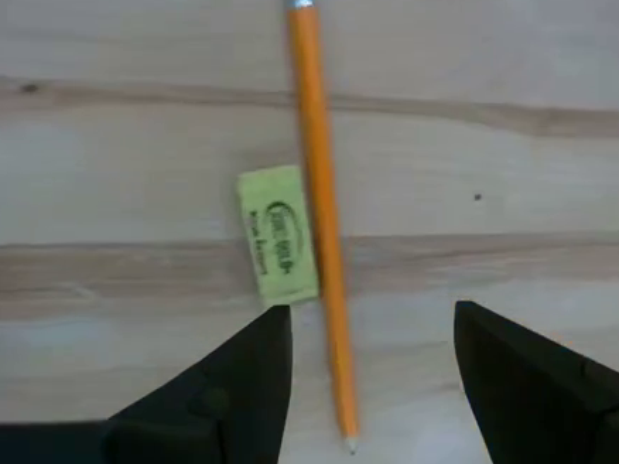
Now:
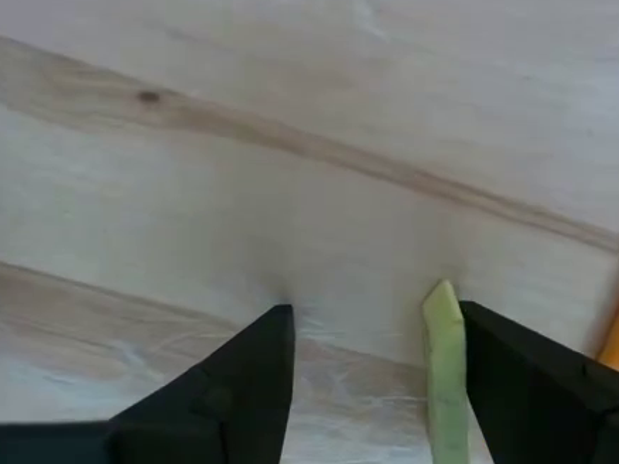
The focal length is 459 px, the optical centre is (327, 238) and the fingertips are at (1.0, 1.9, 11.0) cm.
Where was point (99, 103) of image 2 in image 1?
out of view
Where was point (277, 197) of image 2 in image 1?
[153, 138]
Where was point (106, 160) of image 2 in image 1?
[17, 145]
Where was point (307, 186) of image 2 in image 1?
[170, 123]
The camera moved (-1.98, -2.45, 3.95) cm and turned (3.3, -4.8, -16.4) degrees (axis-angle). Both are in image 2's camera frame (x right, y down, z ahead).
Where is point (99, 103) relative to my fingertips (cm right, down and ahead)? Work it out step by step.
Same point in image 1: out of view, so can't triangulate
Depth by eye: about 9.2 cm
Right of the camera = (x - centre x) * depth / focal length = (99 - 327) * 9.2 / 459 = -4.6 cm
Down from the camera = (y - centre y) * depth / focal length = (103 - 238) * 9.2 / 459 = -2.7 cm
From the fingertips = (right, down, depth) - fingertips = (-4.6, -2.7, 9.2) - (1.0, 1.9, 11.0) = (-5.6, -4.6, -1.8) cm
Between the fingers? no
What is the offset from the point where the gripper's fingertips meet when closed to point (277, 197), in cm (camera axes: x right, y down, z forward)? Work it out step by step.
Same point in image 1: (153, 138)
Lens distortion: small
Without the rotation = (153, 138) rotated by (-3.3, 4.8, 16.4) degrees = (227, 129)
Shift in y = 129 - 197 = -68 px
Pixels from centre = 129 - 238 = -109 px
Depth = (focal length * move down - pixels from centre * move ahead) / shift = (459 * (-2.45) - (-109) * 3.95) / (-68) = (-1124.55 - (-430.55)) / (-68) = -694 / (-68) = 10.2 cm
Right of the camera = (x - centre x) * depth / focal length = (277 - 327) * 10.2 / 459 = -1.1 cm
Down from the camera = (y - centre y) * depth / focal length = (197 - 238) * 10.2 / 459 = -0.9 cm
From the fingertips = (right, down, depth) - fingertips = (-1.1, -0.9, 10.2) - (1.0, 1.9, 11.0) = (-2.1, -2.8, -0.8) cm
Between the fingers? no
